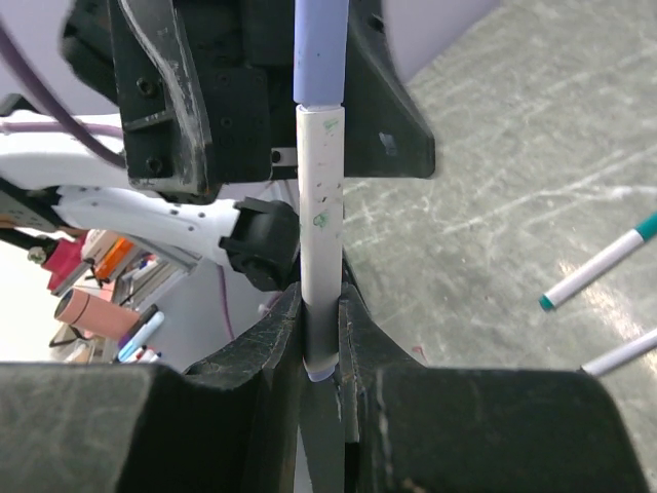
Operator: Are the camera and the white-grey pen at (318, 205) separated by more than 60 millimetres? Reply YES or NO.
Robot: YES.
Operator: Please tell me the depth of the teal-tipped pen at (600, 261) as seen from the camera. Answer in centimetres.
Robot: 32.8 centimetres.
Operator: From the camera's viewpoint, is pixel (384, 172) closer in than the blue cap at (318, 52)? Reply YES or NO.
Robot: NO.
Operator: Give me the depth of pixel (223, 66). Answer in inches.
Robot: 6.5 inches.
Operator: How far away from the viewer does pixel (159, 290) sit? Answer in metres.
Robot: 0.827 metres.
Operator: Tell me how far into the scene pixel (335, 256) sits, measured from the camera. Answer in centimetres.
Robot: 12.1 centimetres.
